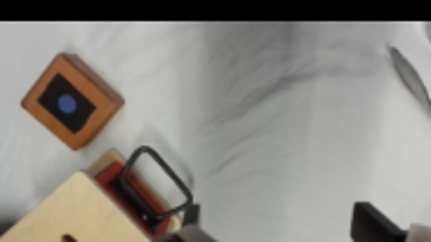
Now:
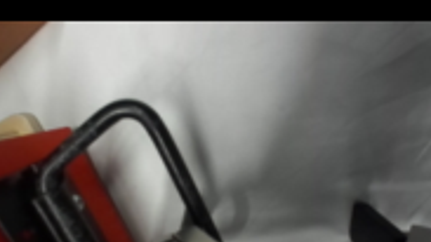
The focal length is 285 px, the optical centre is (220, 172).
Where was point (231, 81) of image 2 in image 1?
[192, 117]
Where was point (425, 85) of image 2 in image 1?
[255, 104]
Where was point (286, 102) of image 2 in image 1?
[213, 120]
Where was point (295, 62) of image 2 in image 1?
[212, 106]
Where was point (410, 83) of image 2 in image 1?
[250, 105]
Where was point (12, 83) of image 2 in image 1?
[105, 137]
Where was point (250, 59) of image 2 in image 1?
[197, 108]
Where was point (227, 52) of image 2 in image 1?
[188, 108]
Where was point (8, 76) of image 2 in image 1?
[103, 135]
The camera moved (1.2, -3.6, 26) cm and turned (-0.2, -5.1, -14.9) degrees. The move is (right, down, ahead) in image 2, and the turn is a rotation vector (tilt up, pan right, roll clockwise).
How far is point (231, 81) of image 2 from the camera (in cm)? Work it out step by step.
In image 1: (192, 117)
Lens distortion: small
With the camera's turn undone = (192, 117) rotated by (0.2, 5.1, 14.9) degrees = (232, 114)
Parallax in y = 114 − 81 = 33 px
Pixels from centre = 114 − 172 = -58 px
Depth = (focal length × move down − pixels from centre × move ahead) / parallax = (285 × (-3.6) − (-58) × 26) / 33 = (-1026 − (-1508)) / 33 = 482 / 33 = 14.6 cm
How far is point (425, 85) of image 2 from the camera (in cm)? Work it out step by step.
In image 1: (255, 104)
Lens distortion: small
With the camera's turn undone = (255, 104) rotated by (0.2, 5.1, 14.9) degrees = (298, 117)
Parallax in x = 298 − 425 = -127 px
Pixels from centre = 298 − 220 = 78 px
Depth = (focal length × move right − pixels from centre × move ahead) / parallax = (285 × 1.2 − 78 × 26) / (-127) = (342 − 2028) / (-127) = -1686 / (-127) = 13.3 cm
